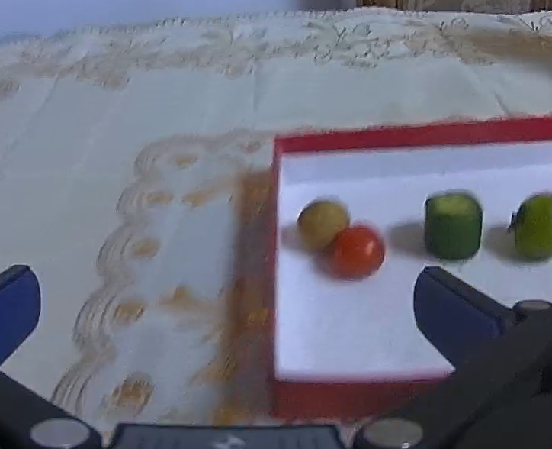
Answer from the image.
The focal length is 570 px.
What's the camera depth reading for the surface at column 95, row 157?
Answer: 40.9 centimeters.
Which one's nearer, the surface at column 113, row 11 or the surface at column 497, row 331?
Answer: The surface at column 497, row 331.
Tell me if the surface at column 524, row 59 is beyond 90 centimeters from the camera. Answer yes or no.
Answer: No.
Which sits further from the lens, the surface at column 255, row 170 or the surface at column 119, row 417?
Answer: The surface at column 255, row 170.
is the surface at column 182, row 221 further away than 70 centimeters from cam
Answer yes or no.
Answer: No.
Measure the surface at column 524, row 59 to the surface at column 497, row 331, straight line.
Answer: 50.0 centimeters.
